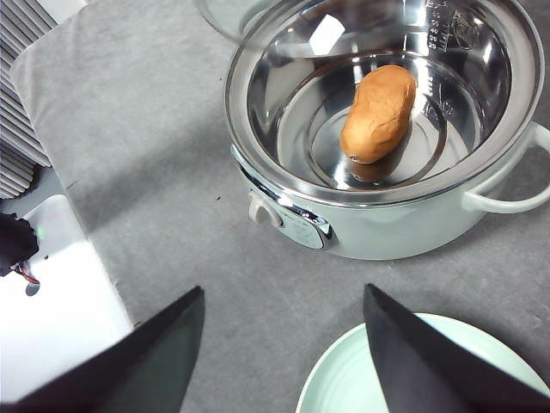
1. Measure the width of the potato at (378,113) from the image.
2.0 in
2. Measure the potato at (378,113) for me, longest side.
3.5 in
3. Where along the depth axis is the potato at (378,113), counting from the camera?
12.7 in
